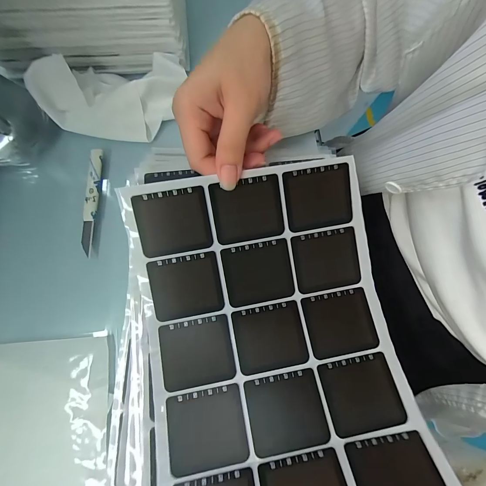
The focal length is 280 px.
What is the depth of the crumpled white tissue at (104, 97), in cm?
27.0
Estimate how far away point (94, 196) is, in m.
0.257
